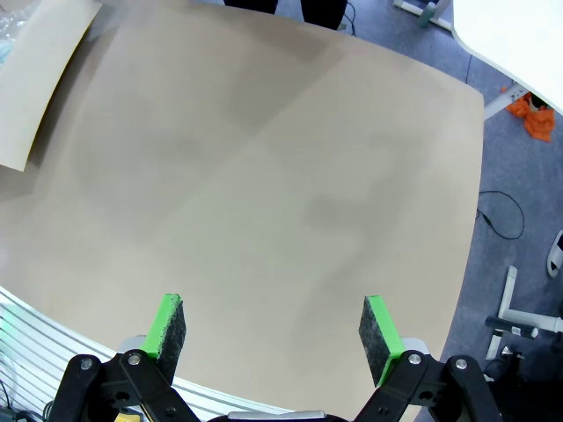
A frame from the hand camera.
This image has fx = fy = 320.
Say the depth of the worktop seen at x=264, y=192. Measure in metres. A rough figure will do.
0.44 metres
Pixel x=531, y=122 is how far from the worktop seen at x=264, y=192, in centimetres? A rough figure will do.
197 centimetres
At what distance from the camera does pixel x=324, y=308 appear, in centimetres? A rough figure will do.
42 centimetres
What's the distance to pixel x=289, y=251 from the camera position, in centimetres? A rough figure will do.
43 centimetres
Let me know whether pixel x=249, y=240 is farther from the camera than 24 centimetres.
yes
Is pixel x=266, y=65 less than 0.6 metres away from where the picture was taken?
yes
